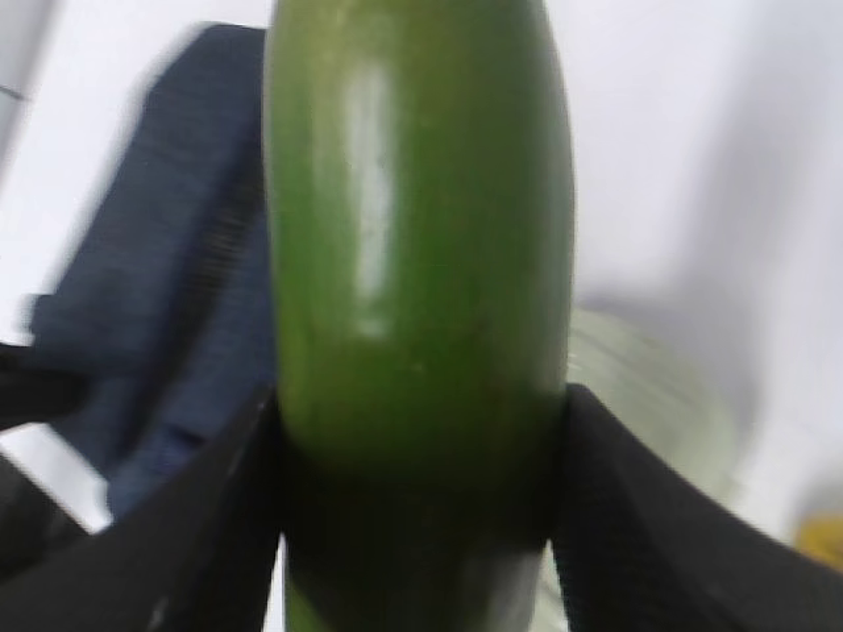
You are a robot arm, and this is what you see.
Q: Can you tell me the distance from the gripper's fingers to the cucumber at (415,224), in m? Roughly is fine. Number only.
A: 0.05
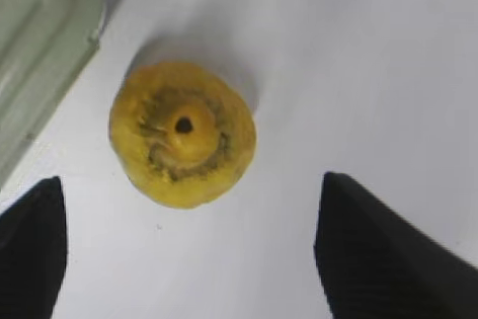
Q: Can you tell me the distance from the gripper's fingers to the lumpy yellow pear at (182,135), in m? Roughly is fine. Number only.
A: 0.07
